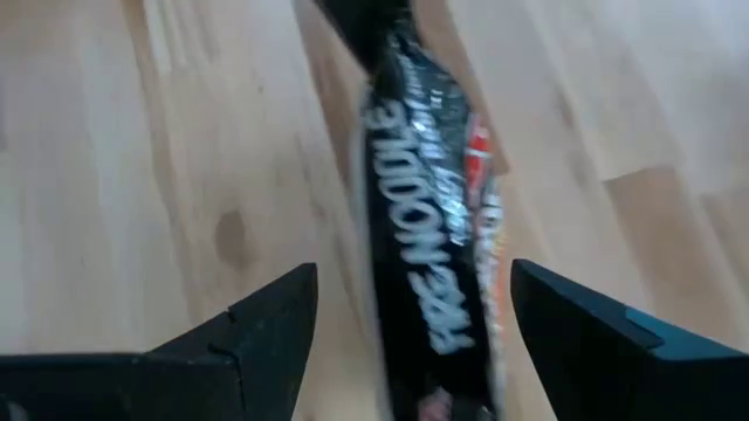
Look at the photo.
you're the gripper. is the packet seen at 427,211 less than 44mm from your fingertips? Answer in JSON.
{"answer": true}
